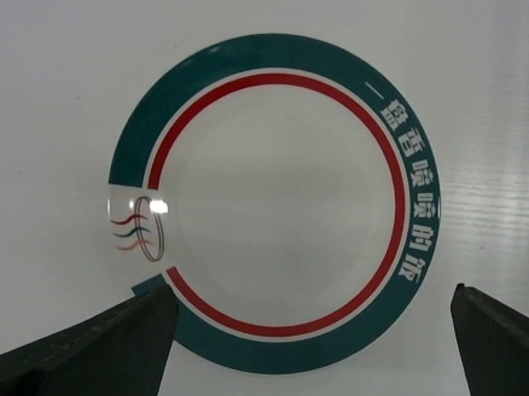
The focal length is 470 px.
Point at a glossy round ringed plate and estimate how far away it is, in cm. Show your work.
Position in the image: (273, 179)
Opposite edges: (163, 76), (388, 327)
Span in pixels = sqrt((388 - 163)^2 + (327 - 76)^2) = 337 px
Real span: about 19.8 cm
Distance = focal length * real span / span in pixels = 470 * 19.8 / 337 = 27.6 cm
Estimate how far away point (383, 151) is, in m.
0.275
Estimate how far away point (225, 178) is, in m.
0.293
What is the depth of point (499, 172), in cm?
27.4
